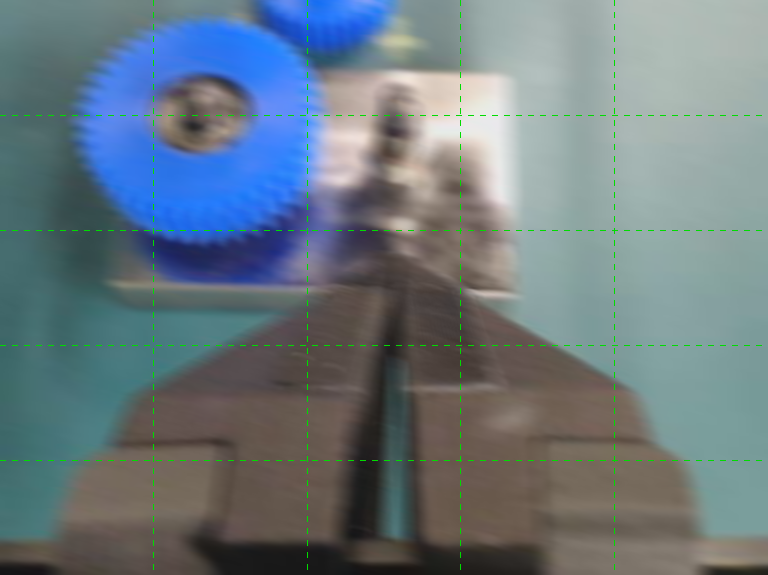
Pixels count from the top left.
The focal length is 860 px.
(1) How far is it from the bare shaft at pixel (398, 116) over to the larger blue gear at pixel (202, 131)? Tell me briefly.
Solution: About 0.065 m, straight-line.
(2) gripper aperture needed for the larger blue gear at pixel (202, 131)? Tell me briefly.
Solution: Roughly 0.079 m.
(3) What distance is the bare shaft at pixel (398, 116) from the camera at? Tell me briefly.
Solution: Estimated at 0.269 m.
